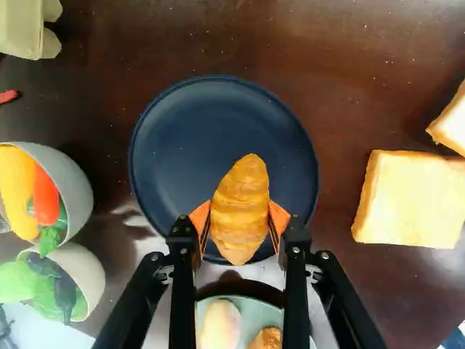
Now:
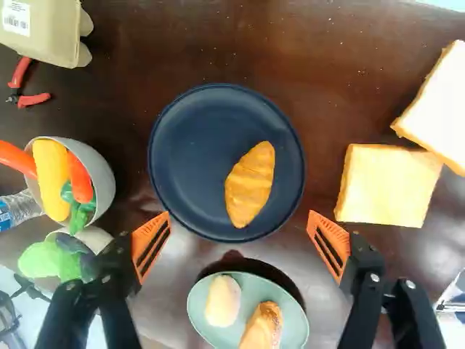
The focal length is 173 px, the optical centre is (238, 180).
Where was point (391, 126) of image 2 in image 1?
[427, 130]
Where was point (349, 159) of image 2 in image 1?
[372, 168]
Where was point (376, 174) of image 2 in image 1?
[406, 187]
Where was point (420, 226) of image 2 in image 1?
[452, 247]
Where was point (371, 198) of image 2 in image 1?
[398, 215]
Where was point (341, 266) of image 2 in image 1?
moved
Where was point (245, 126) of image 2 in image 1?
[246, 127]
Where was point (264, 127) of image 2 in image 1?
[270, 129]
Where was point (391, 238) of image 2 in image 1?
[416, 258]
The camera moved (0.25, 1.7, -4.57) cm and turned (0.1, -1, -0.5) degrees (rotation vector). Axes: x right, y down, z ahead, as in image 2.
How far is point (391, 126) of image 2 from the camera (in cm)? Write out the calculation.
Same point in image 1: (427, 130)
Lens distortion: too large to triangulate
Depth ≈ 20.4 cm
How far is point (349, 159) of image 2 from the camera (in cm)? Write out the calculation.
Same point in image 1: (372, 168)
Lens distortion: small
With the camera's turn undone = (372, 168) rotated by (-0.1, 1, 0.5) degrees = (377, 169)
Parallax in x = 377 - 349 = 28 px
Pixels from centre = 377 - 238 = 139 px
Depth = (focal length · move right - pixels from centre · move ahead) / parallax = (173 · 0.25 - 139 · (-4.57)) / 28 = (43.25 - (-635.23)) / 28 = 678.48 / 28 = 24.2 cm
